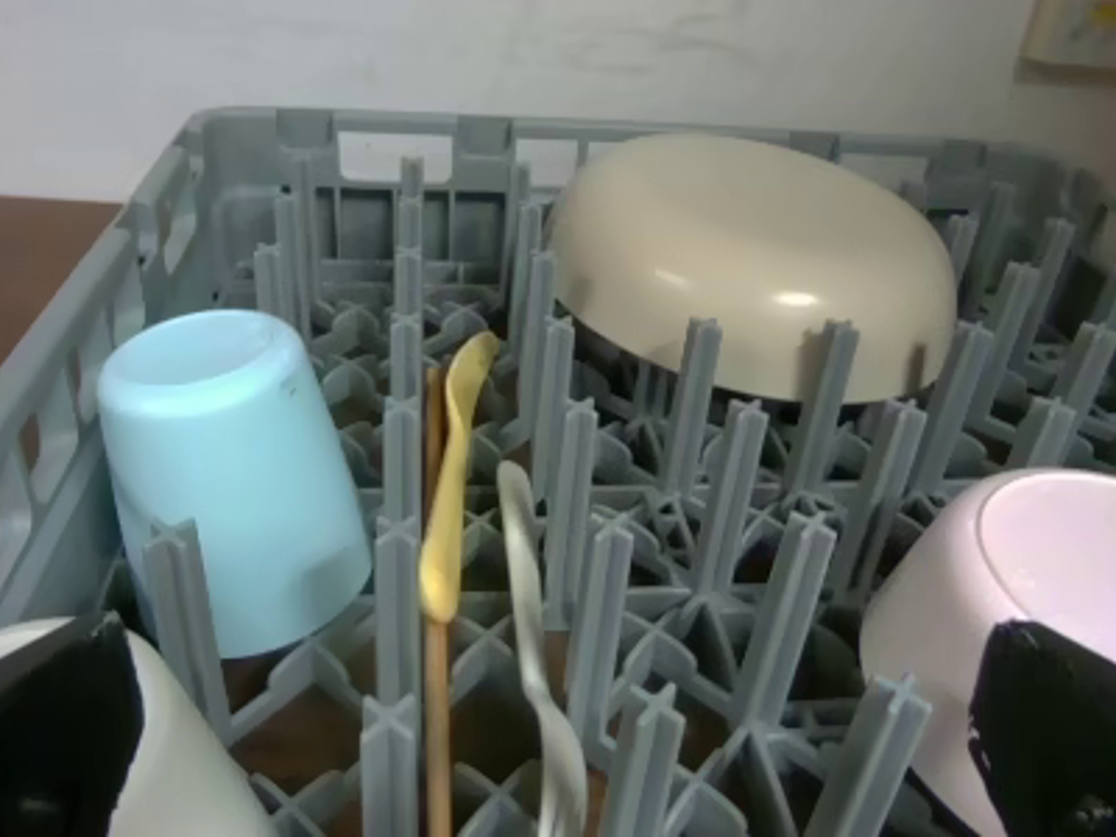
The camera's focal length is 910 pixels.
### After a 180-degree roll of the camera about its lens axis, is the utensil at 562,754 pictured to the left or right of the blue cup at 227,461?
left

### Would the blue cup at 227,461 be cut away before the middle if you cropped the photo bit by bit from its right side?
no

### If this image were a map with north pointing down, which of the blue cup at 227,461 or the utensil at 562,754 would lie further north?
the utensil

